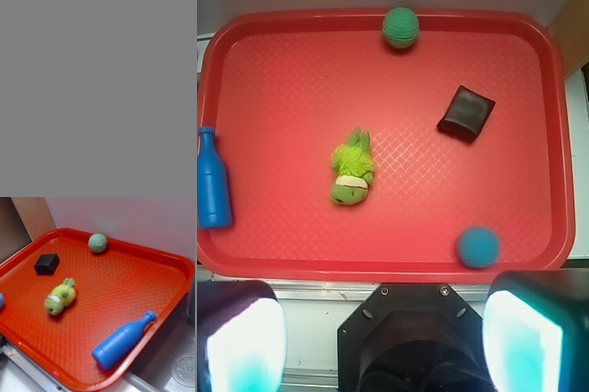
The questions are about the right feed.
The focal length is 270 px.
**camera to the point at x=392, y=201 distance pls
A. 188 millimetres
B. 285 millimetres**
B

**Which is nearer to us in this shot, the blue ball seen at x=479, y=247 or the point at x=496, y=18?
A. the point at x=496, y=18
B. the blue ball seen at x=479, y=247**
B

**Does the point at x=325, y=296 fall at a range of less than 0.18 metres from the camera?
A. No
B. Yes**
A

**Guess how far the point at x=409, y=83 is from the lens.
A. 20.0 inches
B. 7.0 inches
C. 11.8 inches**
C

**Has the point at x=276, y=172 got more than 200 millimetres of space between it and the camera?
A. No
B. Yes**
B

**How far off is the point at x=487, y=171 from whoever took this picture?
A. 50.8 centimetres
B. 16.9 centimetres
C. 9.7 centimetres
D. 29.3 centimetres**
D

